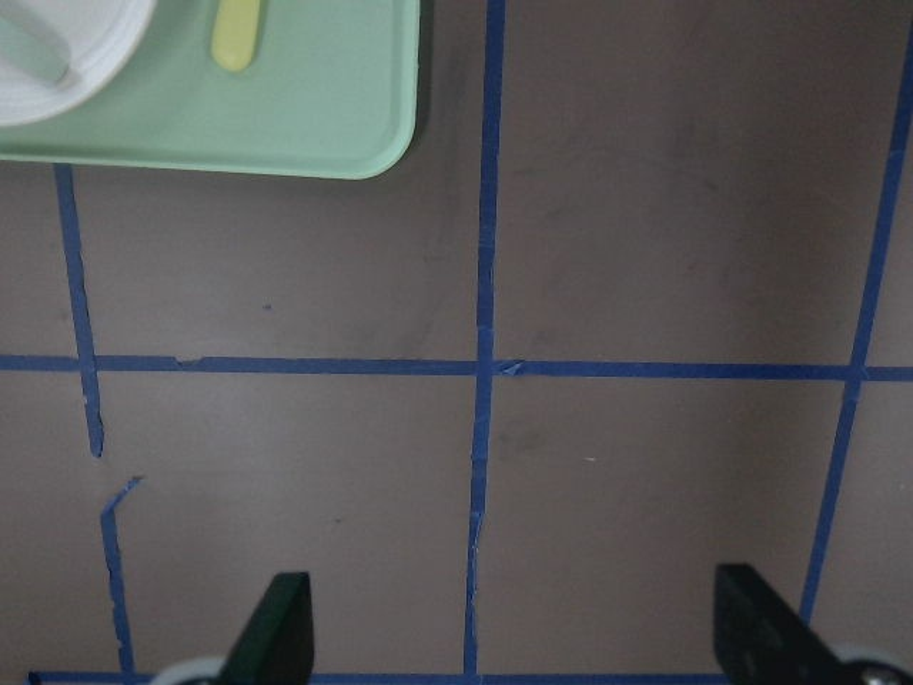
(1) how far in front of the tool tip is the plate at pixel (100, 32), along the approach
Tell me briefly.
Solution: Still 20.6 cm.
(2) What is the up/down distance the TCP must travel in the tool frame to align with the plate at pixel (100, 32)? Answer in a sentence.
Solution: Nudge it 20.2 cm up.
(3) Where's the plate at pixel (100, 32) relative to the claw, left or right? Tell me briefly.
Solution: left
